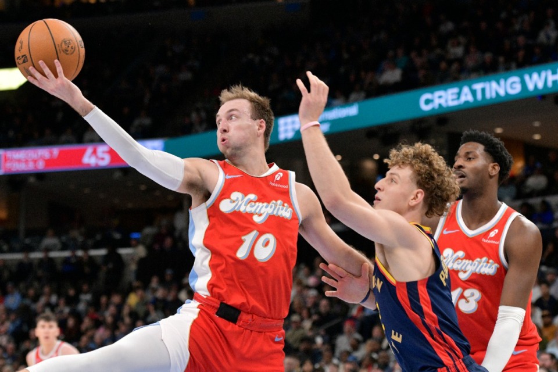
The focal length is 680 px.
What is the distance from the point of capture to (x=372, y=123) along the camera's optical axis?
50.8ft

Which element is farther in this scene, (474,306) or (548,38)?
(548,38)

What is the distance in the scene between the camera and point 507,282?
13.3 ft

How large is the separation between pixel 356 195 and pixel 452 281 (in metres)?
1.31

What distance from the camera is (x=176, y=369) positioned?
3.84 m

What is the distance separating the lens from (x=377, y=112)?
50.9 feet

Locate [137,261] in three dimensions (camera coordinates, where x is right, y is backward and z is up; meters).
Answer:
(-3.81, -18.36, -2.03)

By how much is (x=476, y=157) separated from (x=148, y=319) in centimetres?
1215

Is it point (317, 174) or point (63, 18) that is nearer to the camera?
point (317, 174)

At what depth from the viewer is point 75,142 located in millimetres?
20406

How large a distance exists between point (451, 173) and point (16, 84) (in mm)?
21333

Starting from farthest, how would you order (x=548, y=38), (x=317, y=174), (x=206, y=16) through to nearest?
(x=206, y=16) > (x=548, y=38) > (x=317, y=174)

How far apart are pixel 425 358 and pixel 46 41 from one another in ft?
9.56

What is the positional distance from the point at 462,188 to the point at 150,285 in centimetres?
1365

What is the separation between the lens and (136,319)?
15641mm

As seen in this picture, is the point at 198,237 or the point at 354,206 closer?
the point at 354,206

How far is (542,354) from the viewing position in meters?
8.82

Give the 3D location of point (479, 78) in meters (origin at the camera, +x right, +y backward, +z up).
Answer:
(4.08, -13.88, 2.20)

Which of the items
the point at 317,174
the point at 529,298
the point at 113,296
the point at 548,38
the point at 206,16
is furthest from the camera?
the point at 206,16

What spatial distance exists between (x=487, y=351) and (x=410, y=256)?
88cm

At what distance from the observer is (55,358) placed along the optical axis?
3.61 m

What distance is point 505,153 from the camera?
14.9 feet

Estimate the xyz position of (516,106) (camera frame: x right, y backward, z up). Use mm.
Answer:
(5276, -15141, 1763)
